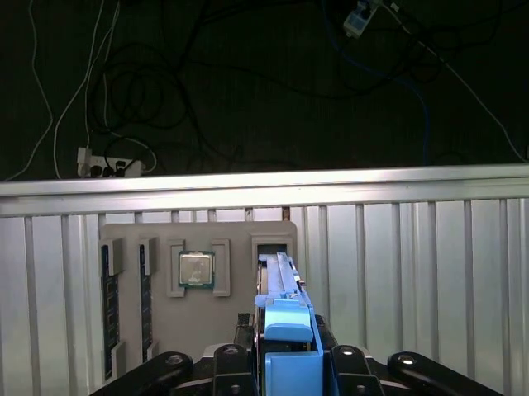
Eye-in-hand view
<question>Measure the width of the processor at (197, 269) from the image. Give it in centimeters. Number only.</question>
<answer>3.6</answer>
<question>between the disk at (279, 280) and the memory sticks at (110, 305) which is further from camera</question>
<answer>memory sticks</answer>
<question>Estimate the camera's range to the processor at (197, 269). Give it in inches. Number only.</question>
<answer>13.1</answer>
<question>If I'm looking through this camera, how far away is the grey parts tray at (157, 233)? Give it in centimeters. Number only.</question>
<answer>34.2</answer>
